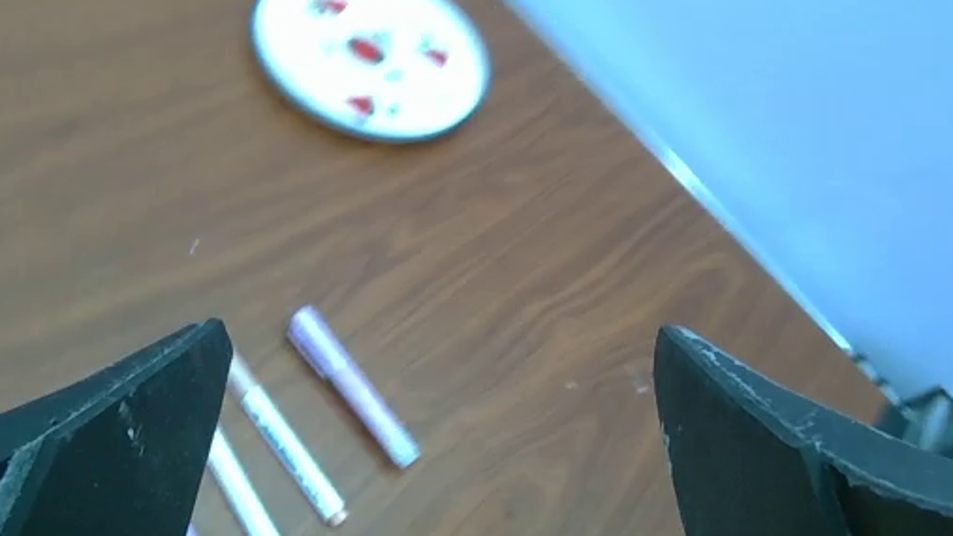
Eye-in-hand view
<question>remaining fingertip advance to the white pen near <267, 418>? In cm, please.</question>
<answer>12.1 centimetres</answer>
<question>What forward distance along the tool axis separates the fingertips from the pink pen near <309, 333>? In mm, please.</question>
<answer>174 millimetres</answer>
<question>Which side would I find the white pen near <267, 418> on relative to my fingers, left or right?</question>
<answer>left</answer>
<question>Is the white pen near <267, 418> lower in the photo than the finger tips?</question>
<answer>yes</answer>
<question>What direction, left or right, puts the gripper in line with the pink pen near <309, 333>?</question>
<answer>left</answer>
